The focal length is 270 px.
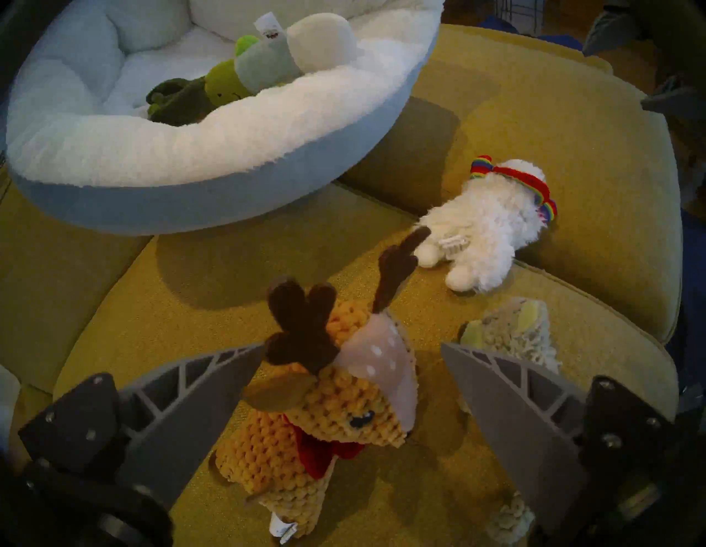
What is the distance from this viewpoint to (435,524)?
14.7 centimetres

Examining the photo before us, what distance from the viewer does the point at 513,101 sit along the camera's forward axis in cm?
34.0

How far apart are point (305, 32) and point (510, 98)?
313 mm

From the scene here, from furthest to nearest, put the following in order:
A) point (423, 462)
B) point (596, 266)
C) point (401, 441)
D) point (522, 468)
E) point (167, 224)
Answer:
point (596, 266), point (167, 224), point (423, 462), point (401, 441), point (522, 468)

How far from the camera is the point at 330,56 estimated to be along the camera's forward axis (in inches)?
8.32

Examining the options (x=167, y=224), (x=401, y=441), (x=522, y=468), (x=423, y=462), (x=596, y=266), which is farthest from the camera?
(x=596, y=266)

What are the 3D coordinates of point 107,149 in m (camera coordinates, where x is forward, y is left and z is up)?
(0.153, 0.172, 0.089)

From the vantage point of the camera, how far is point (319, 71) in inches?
8.48

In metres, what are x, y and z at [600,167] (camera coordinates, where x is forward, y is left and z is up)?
(0.264, -0.296, 0.129)

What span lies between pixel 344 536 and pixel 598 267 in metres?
0.331

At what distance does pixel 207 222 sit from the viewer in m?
0.212

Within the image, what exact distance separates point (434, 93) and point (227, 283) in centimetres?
39.3

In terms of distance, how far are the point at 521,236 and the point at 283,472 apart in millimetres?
267

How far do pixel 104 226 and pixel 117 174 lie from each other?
5.4 centimetres

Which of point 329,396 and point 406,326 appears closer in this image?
point 329,396

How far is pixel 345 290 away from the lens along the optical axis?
251 mm

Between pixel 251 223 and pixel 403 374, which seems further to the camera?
pixel 251 223

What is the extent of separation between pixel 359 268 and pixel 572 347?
19.2cm

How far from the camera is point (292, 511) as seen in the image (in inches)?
5.10

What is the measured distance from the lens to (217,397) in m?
0.079

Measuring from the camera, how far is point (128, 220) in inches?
7.00

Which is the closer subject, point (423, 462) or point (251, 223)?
point (423, 462)

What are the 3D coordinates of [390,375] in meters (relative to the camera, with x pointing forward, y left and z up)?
(0.112, -0.016, -0.043)
